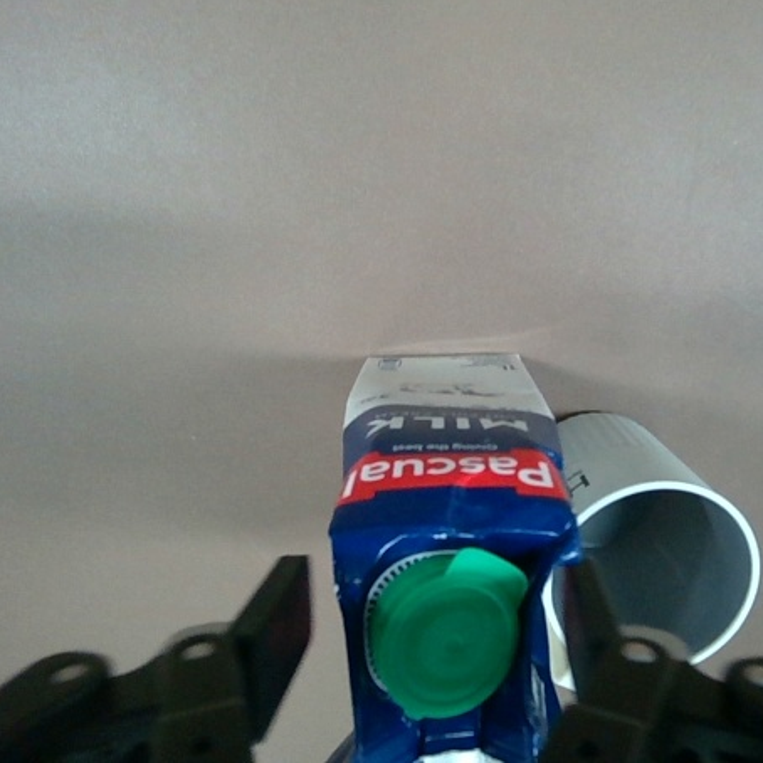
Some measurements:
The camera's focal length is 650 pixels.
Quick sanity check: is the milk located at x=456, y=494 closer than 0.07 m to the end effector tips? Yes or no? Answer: Yes
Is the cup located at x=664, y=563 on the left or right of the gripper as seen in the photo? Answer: Looks like right.
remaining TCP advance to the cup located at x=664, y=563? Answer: 127 mm along the approach axis.
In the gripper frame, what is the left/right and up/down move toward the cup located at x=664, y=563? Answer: It's 95 mm to the right and 38 mm down in the gripper's frame.
